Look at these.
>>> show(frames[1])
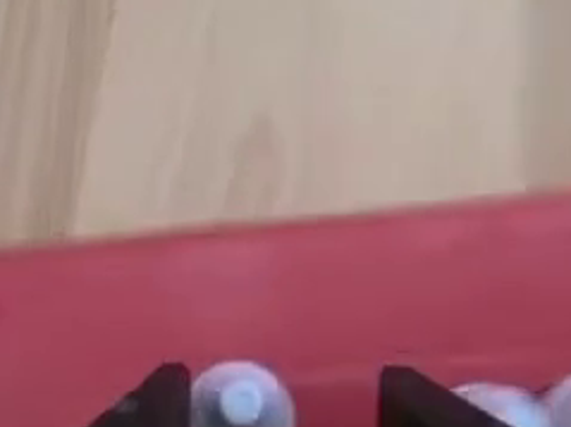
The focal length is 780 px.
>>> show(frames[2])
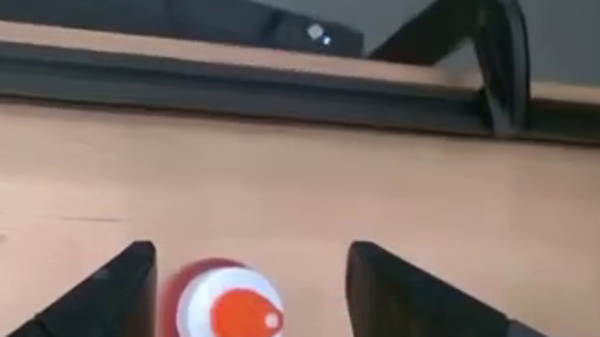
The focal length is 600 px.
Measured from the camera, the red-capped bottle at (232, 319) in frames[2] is 152 mm away.
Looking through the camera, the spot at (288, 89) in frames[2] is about 267 mm away.
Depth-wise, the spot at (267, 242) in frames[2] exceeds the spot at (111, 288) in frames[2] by 186 mm.
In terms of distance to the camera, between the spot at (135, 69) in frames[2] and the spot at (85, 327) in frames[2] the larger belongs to the spot at (135, 69) in frames[2].
